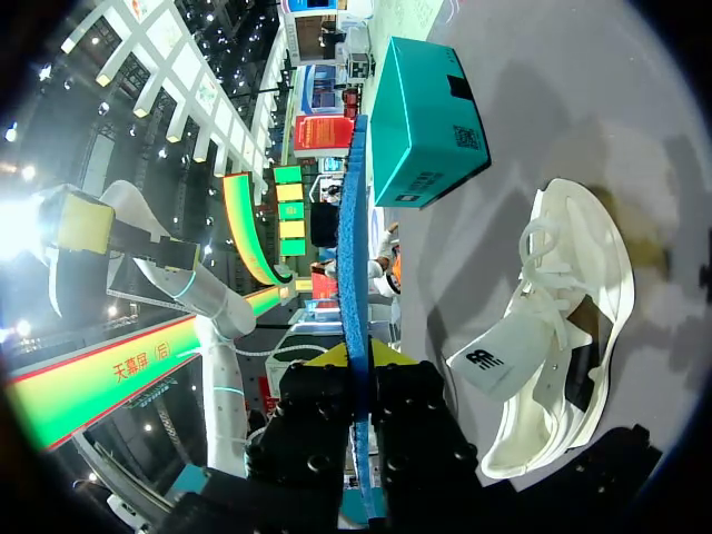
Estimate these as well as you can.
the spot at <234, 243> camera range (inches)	286.6
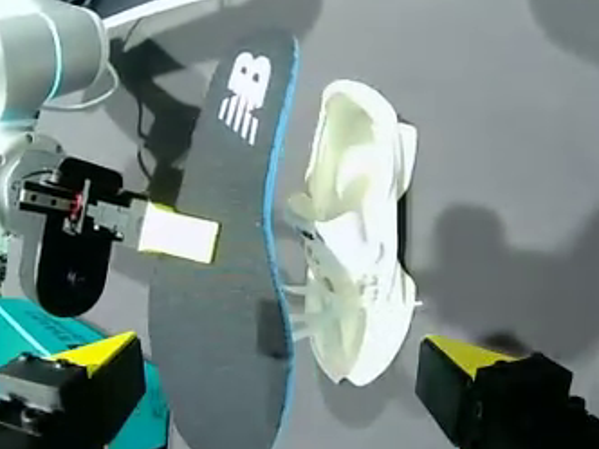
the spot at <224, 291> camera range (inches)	7.6
